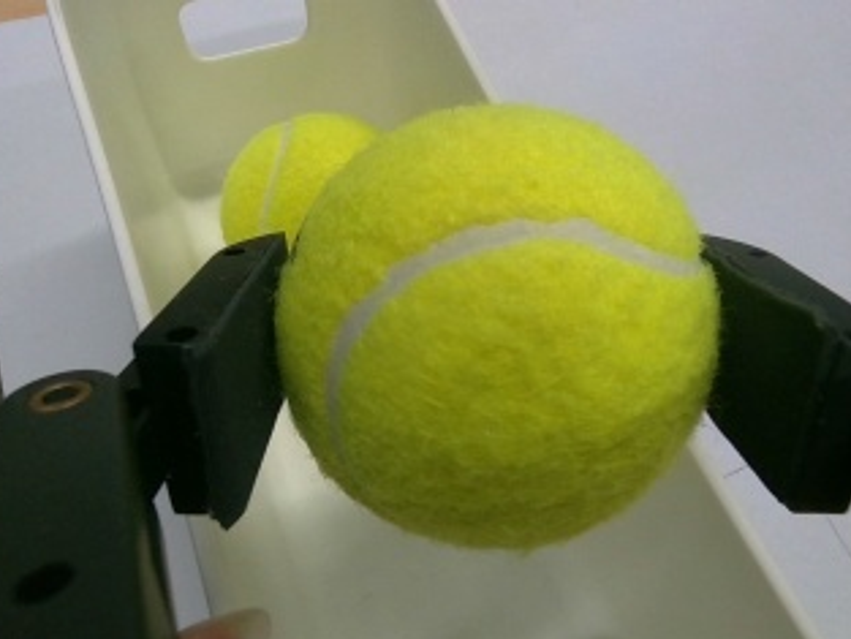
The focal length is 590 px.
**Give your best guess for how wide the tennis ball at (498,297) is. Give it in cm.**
Roughly 7 cm.

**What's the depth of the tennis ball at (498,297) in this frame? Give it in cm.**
Roughly 7 cm.

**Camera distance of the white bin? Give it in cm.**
Roughly 15 cm.

